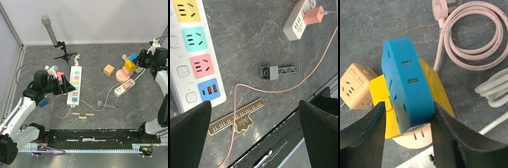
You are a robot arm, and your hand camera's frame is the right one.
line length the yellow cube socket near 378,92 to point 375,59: 20.0 centimetres
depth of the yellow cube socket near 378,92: 17.6 centimetres
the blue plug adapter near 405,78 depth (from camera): 12.2 centimetres
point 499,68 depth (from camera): 29.2 centimetres
